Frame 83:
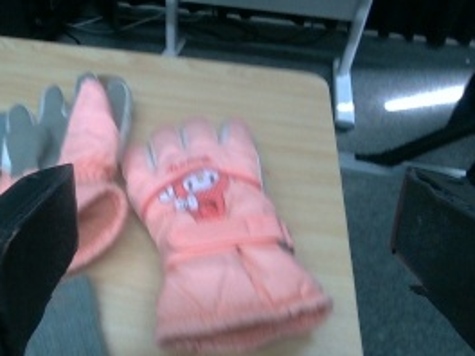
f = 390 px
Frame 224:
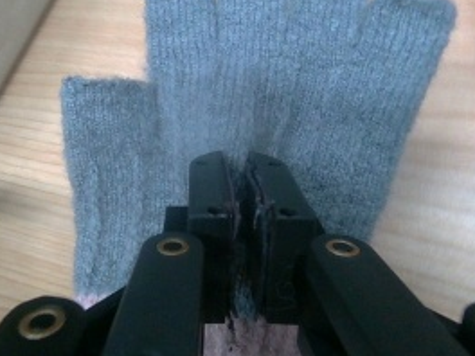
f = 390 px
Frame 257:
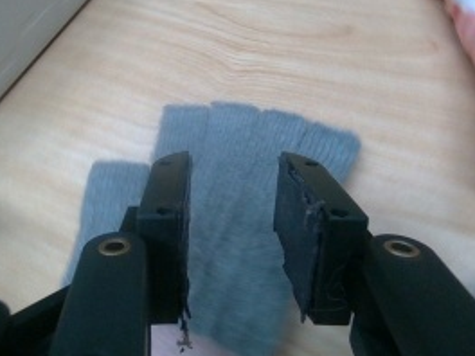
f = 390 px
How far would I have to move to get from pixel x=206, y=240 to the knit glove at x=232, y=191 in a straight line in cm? 2.4
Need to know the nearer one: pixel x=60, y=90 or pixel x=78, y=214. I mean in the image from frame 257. pixel x=78, y=214
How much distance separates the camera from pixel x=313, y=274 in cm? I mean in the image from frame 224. 7.0
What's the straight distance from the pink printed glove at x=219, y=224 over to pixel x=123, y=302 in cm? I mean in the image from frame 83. 8.0
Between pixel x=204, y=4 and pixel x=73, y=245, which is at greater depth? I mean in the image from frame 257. pixel x=204, y=4
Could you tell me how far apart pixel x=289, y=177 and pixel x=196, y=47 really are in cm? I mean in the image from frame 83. 157.7
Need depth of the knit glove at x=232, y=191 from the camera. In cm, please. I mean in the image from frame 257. 16.3
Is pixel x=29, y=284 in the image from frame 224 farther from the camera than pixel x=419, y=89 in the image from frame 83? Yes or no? no
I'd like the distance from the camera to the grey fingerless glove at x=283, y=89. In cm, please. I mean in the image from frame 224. 11.0
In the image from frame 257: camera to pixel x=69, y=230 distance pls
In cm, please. 17.5
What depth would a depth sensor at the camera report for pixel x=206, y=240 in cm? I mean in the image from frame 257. 15.3
